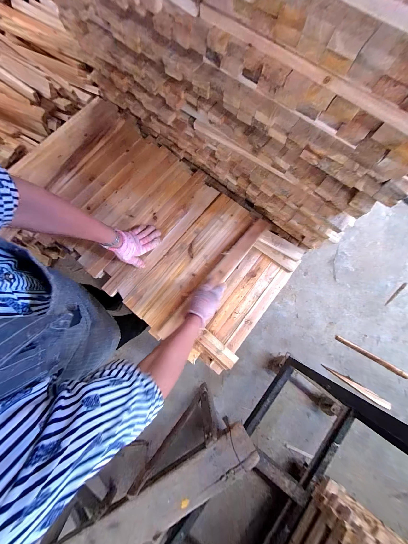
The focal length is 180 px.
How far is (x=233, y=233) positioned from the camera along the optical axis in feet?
2.060

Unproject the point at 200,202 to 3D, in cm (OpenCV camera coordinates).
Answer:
(-1.4, -25.1, 65.9)

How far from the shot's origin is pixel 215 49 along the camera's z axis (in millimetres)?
358

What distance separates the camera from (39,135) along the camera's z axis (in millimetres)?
750

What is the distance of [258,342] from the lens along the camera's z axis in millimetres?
1199

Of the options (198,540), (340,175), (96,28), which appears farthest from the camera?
(198,540)

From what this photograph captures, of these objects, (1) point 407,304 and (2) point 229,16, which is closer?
(2) point 229,16

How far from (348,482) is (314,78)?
1.922 metres

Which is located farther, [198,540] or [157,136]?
[198,540]

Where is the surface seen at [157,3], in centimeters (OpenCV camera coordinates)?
(-9.3, -53.8, 36.6)

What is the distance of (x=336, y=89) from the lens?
29.7 centimetres

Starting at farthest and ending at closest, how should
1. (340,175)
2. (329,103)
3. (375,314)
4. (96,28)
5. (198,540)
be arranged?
(375,314), (198,540), (96,28), (340,175), (329,103)

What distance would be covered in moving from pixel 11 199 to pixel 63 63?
3.345 ft

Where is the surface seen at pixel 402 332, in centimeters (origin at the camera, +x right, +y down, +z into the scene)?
(132.1, 40.3, 121.8)

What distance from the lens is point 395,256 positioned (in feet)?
4.292

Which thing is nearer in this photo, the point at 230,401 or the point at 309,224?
the point at 309,224

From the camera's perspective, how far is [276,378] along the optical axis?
1011 mm

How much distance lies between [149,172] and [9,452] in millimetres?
749

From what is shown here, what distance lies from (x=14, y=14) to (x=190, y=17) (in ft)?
3.994

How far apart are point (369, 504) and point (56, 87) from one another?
2538 millimetres

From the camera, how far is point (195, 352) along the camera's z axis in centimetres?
62.5

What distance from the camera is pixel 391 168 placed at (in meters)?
0.302

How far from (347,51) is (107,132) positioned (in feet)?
2.541
